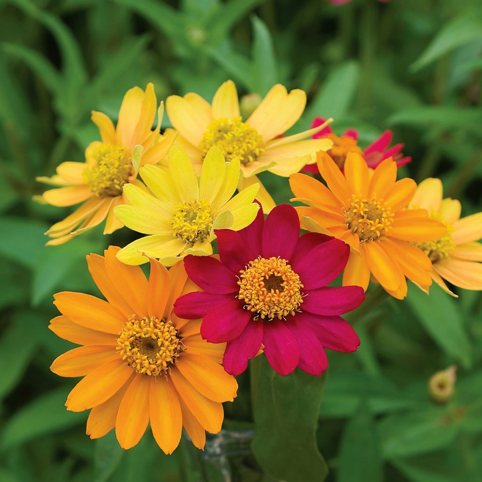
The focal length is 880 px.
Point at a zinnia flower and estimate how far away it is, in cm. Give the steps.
Position in the image: (140, 357)
Edge pixels: (88, 256), (198, 447)
Apparent size = √((198 − 88)² + (447 − 256)²) = 220 px
Actual size ≈ 5.7 cm
Depth = focal length × actual size ÷ apparent size = 880 × 5.7 ÷ 220 = 22.8 cm
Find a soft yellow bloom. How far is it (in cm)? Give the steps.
Position in the image: (246, 134)
Edge pixels: (167, 112), (326, 149)
Apparent size = √((326 − 167)² + (149 − 112)²) = 163 px
Actual size ≈ 5.0 cm
Depth = focal length × actual size ÷ apparent size = 880 × 5.0 ÷ 163 = 27.0 cm
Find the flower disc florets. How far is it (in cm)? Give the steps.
Position in the image: (233, 140)
Edge pixels: (204, 133), (263, 147)
Apparent size = √((263 − 204)² + (147 − 133)²) = 61 px
Actual size ≈ 1.8 cm
Depth = focal length × actual size ÷ apparent size = 880 × 1.8 ÷ 61 = 26.0 cm
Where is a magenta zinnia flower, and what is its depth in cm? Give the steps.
Position in the image: (273, 295)
Edge pixels: (186, 269), (354, 330)
Apparent size = √((354 − 186)² + (330 − 269)²) = 179 px
Actual size ≈ 4.6 cm
Depth = focal length × actual size ÷ apparent size = 880 × 4.6 ÷ 179 = 22.6 cm
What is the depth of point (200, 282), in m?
0.222
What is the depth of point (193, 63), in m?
0.434
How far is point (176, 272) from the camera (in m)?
0.228
